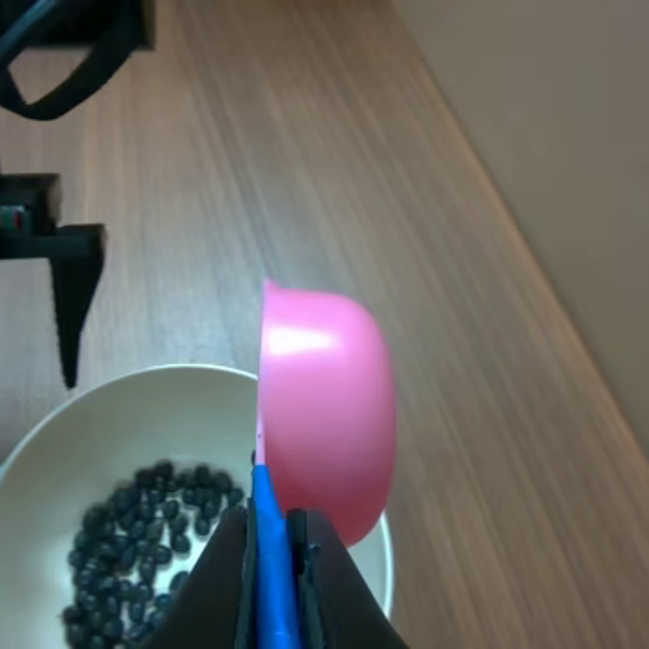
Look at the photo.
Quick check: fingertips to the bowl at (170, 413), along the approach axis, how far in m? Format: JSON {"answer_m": 0.179}
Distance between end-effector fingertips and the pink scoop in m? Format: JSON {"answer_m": 0.036}
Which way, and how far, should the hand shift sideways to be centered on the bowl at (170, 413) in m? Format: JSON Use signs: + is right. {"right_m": -0.056}
